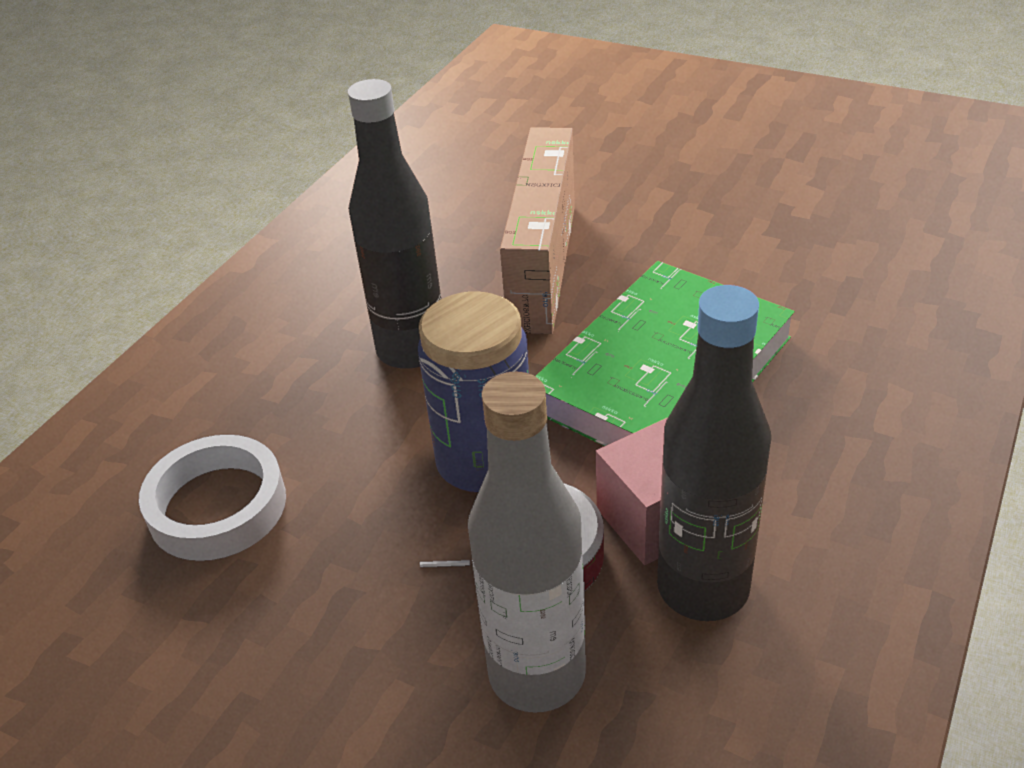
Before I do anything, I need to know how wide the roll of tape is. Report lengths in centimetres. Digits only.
9.6
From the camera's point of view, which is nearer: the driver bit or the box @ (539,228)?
driver bit
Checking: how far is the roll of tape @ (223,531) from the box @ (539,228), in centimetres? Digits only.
33.9
